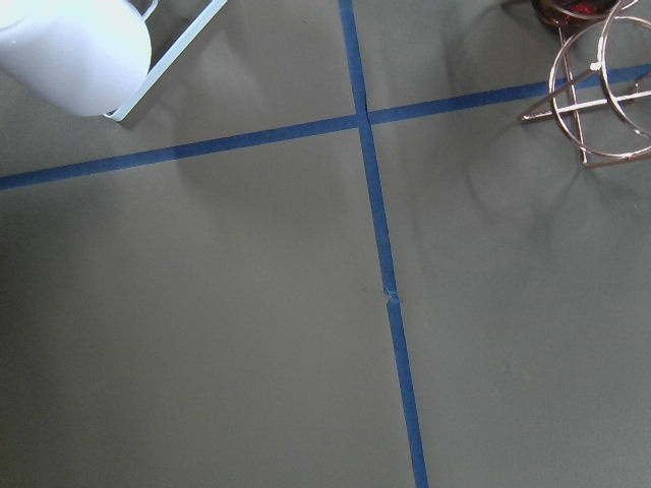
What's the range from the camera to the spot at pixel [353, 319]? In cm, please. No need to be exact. around 36cm
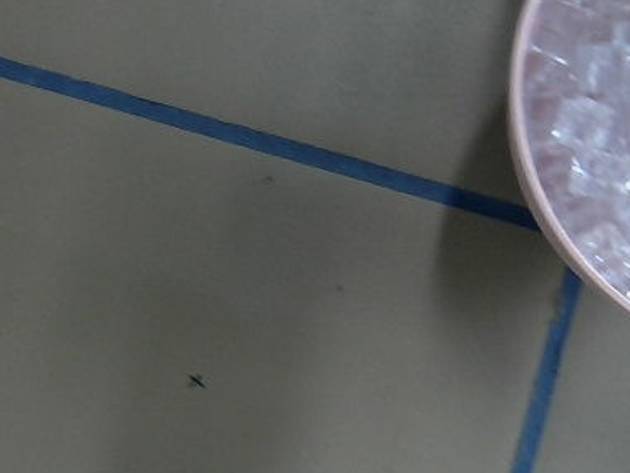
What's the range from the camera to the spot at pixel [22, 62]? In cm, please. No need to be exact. around 40cm
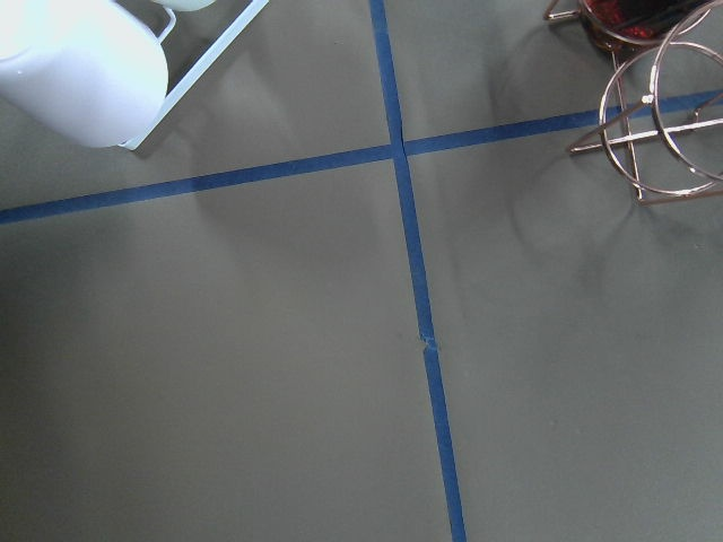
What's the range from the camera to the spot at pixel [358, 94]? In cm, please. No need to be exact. around 36cm
